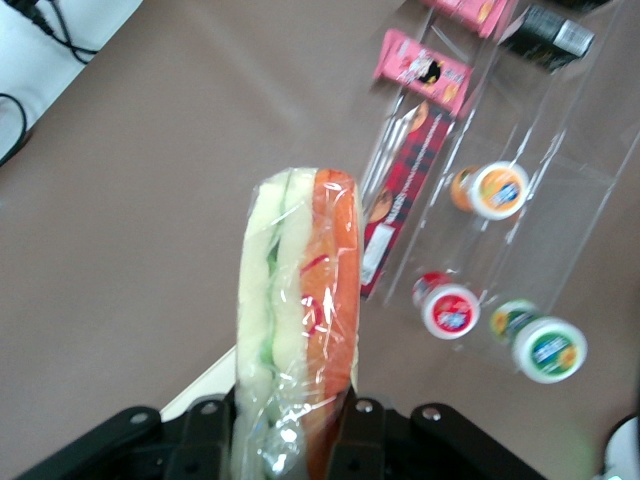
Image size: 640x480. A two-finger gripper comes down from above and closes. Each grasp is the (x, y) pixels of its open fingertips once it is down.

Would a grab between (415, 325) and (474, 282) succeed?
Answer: Yes

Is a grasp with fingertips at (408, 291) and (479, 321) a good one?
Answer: Yes

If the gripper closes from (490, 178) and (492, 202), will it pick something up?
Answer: No

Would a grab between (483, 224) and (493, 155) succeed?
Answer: Yes

